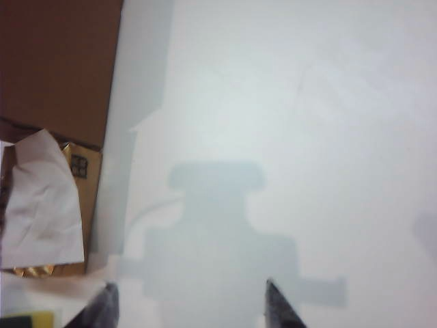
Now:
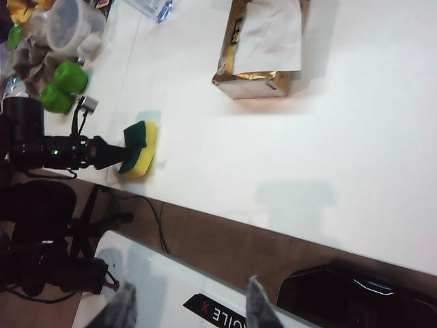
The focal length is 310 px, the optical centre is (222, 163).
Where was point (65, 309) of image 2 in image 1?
out of view
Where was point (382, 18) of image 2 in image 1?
[173, 188]
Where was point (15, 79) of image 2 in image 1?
out of view
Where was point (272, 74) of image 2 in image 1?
[49, 269]
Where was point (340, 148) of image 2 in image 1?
out of view
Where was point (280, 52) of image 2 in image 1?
[56, 239]
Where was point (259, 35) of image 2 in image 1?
[27, 215]
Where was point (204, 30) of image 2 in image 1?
out of view
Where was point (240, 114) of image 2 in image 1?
[37, 290]
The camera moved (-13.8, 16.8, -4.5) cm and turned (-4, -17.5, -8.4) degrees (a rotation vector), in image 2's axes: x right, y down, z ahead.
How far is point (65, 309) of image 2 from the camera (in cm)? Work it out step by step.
Match in image 1: out of view, so can't triangulate
Estimated depth ≈ 202.9 cm
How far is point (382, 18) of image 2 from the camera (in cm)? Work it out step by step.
Match in image 1: (173, 188)
Lens distortion: small
Without the rotation = (173, 188) rotated by (4, 17.5, 8.4) degrees = (267, 166)
Disparity in y = 166 - 18 = 148 px
Pixels from centre = 166 - 163 = 3 px
Depth = (focal length × move down - pixels from centre × move ahead) / disparity = (310 × 16.8 - 3 × (-4.5)) / 148 = (5208 - (-13.5)) / 148 = 5221.5 / 148 = 35.3 cm
